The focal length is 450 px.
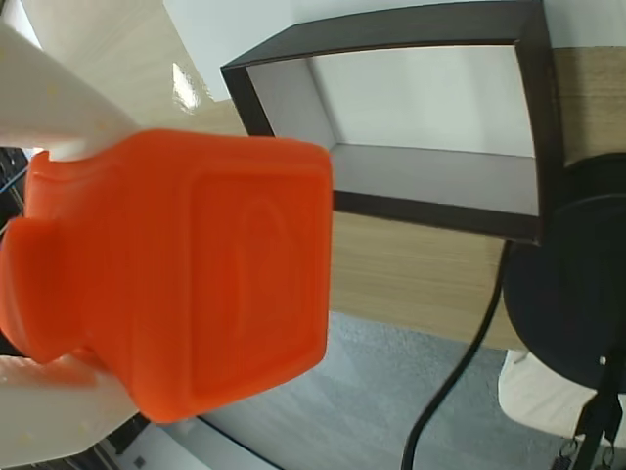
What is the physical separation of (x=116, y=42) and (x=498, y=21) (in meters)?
0.361

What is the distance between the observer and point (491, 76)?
19.1cm

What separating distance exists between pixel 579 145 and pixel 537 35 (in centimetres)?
7.4

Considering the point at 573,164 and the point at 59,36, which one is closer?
the point at 573,164

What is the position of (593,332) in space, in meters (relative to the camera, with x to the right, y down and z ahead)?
(0.166, 0.063, 0.205)

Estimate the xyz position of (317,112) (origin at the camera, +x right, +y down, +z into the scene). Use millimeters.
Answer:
(8, -67, 267)

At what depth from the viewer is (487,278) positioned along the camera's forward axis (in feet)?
0.917

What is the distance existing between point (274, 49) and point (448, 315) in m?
0.239

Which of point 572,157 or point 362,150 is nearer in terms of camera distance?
point 572,157

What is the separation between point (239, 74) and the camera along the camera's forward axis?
0.709 ft

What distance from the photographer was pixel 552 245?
0.195 meters

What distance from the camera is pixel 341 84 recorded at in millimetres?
251

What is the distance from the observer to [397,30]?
0.534 feet

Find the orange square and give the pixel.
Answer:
(186, 268)

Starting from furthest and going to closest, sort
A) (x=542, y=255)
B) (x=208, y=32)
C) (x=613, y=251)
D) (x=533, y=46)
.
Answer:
(x=208, y=32) > (x=542, y=255) > (x=613, y=251) > (x=533, y=46)

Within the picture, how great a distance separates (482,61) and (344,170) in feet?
0.342

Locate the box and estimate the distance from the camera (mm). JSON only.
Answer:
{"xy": [430, 181], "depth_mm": 221}

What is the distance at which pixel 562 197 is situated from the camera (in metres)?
0.181

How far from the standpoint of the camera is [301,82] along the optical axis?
0.824 feet
